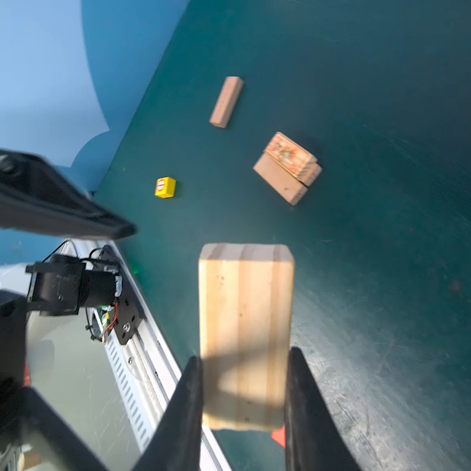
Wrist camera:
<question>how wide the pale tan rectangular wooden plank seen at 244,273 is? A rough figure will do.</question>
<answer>3 cm</answer>
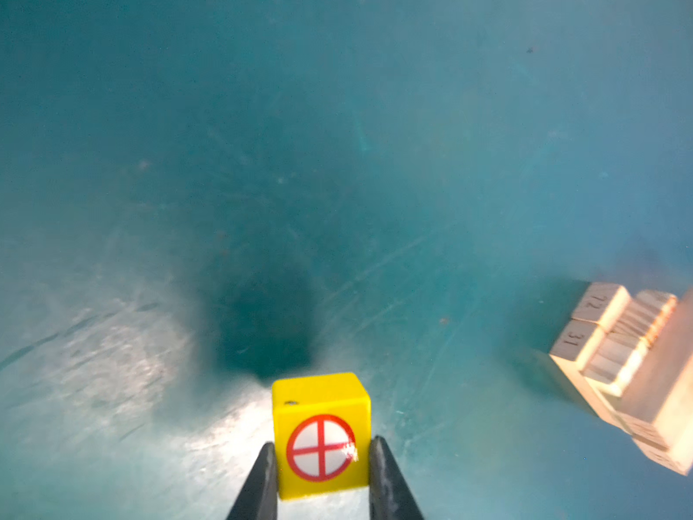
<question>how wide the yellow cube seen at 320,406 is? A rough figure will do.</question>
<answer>3 cm</answer>
